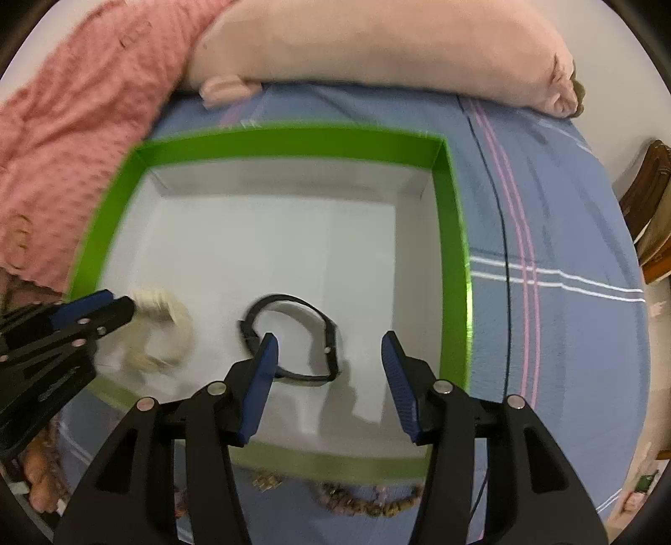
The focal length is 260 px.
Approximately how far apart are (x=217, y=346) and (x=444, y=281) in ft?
0.553

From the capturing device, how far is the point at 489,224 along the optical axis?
0.688ft

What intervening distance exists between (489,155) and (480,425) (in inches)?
11.75

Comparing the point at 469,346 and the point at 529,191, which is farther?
the point at 529,191

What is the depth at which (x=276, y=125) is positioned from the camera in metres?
0.163

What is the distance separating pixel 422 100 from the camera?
28.4 cm

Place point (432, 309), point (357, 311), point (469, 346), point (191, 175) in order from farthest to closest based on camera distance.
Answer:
1. point (191, 175)
2. point (357, 311)
3. point (432, 309)
4. point (469, 346)

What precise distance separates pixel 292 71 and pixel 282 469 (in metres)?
0.403

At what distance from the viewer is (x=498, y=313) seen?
18.0 cm

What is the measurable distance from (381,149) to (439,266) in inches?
3.72

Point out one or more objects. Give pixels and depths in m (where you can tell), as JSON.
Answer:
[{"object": "brown bead strand", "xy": [369, 503]}, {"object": "cream bracelet", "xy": [176, 318]}, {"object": "green-rimmed box", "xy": [293, 138], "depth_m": 0.173}, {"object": "black wristwatch", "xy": [293, 299], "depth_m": 0.181}]

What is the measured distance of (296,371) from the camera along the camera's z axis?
0.566 feet

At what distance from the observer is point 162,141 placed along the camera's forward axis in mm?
171

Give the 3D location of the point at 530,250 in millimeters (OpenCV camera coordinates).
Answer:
(196, -23, 198)

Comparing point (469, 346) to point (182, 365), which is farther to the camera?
point (182, 365)

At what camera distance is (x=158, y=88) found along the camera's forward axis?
0.236 metres

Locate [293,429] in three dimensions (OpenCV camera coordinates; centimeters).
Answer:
(-2.6, 11.0, 15.8)

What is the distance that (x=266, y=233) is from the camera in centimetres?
21.3
